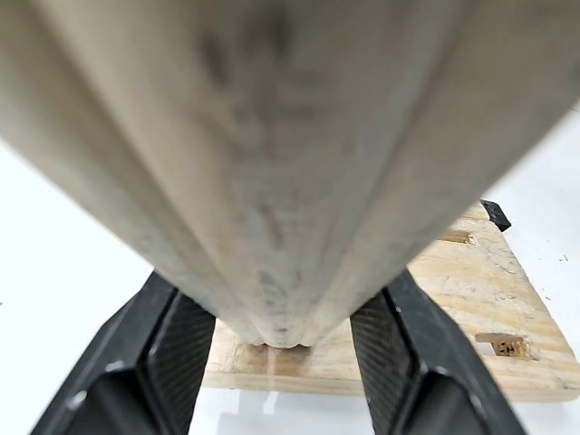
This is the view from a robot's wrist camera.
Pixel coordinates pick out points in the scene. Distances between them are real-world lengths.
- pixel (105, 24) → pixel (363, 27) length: 7.5 centimetres
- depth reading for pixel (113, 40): 8.3 centimetres
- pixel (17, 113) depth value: 9.0 centimetres
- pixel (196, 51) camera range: 8.0 centimetres
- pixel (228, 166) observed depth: 9.4 centimetres
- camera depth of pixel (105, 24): 8.0 centimetres
